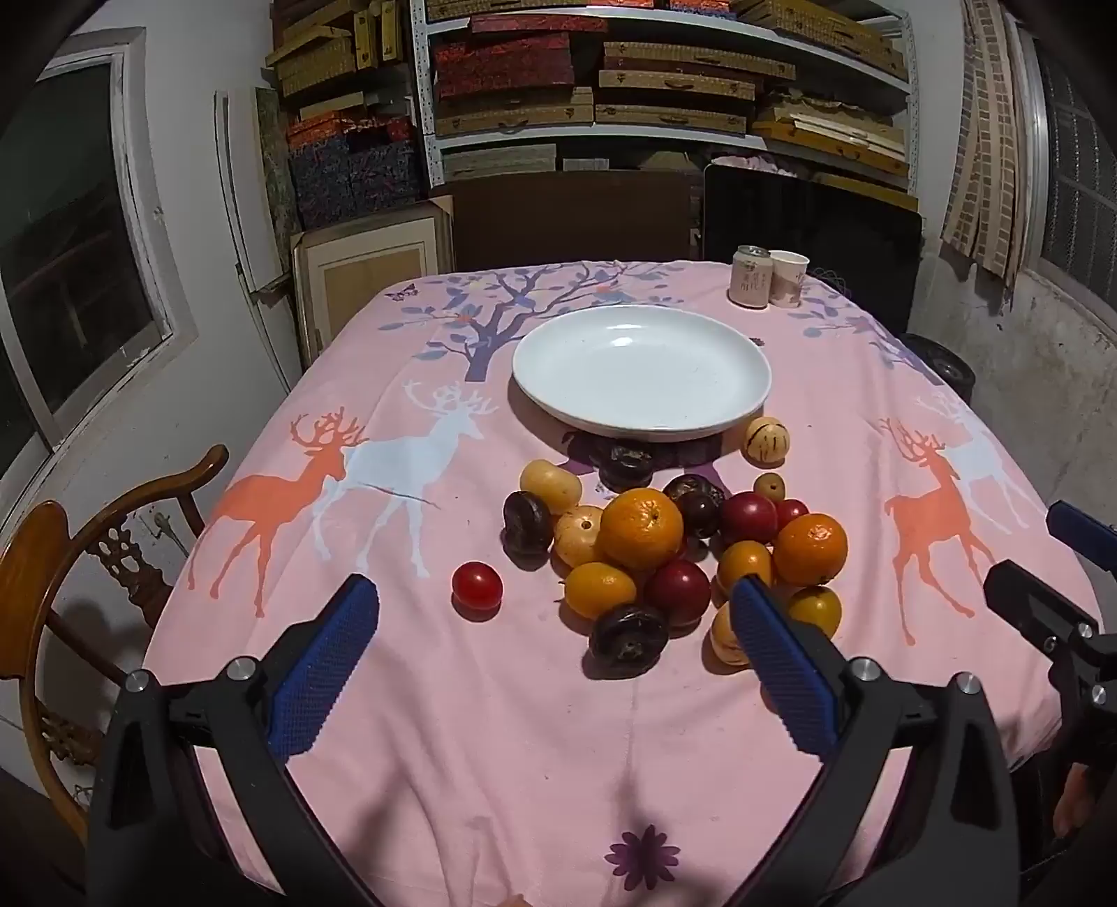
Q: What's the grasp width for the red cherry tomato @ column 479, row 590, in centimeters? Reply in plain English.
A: From the image, the width of the red cherry tomato @ column 479, row 590 is estimated at 3.0cm.
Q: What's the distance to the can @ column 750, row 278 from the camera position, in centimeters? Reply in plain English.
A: In this image, the depth of the can @ column 750, row 278 is roughly 55.7cm.
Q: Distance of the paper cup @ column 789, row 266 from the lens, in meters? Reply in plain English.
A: The paper cup @ column 789, row 266 is at a depth of 0.543m.
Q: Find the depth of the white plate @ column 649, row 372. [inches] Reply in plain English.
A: Measured from the camera, the white plate @ column 649, row 372 is 17.2in away.
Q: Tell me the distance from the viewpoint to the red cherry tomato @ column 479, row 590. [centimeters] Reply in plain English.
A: In this image, the depth of the red cherry tomato @ column 479, row 590 is roughly 24.0cm.
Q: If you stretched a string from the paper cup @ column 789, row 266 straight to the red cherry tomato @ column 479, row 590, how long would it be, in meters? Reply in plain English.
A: Between the paper cup @ column 789, row 266 and the red cherry tomato @ column 479, row 590, the distance is 0.633m.
